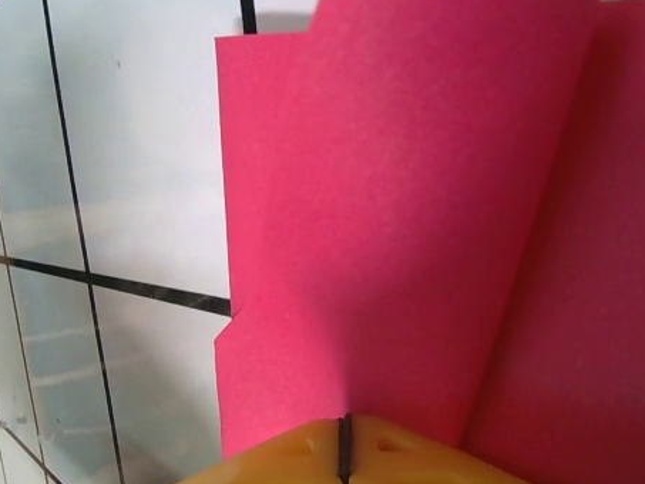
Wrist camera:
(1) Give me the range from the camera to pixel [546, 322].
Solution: 66 millimetres
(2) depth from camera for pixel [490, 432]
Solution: 75 millimetres
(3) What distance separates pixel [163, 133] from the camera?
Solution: 128 millimetres
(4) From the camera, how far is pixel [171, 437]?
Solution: 154 millimetres
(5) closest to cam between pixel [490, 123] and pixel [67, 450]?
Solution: pixel [490, 123]
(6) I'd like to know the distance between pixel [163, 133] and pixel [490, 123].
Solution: 86 millimetres
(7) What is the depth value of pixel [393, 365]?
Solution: 82 millimetres
